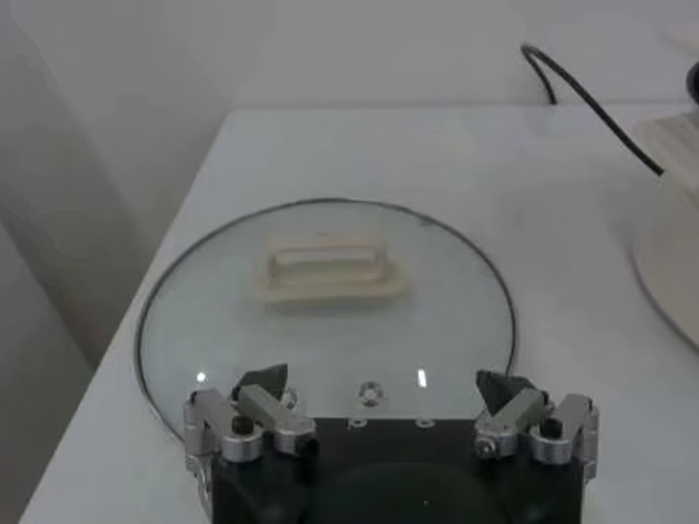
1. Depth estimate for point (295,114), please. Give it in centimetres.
61.9
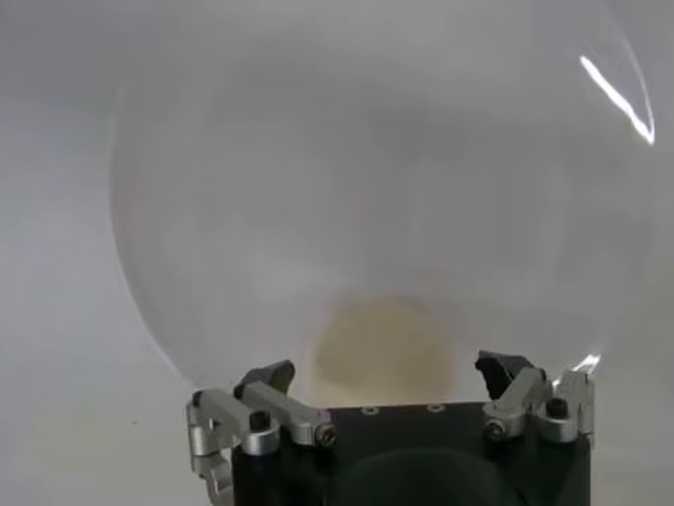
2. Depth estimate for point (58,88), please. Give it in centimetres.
25.0
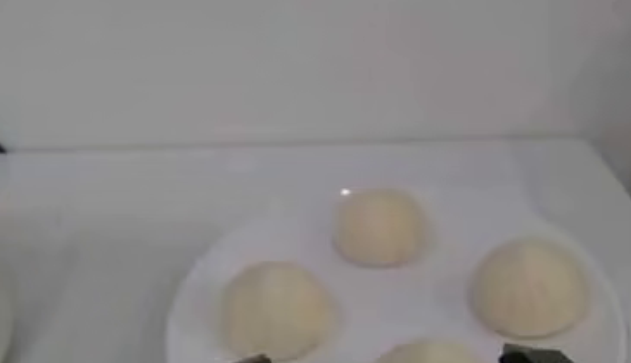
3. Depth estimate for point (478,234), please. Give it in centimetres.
48.9
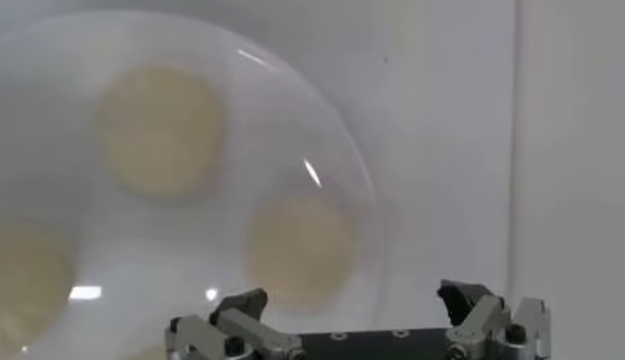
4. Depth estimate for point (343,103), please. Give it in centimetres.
36.2
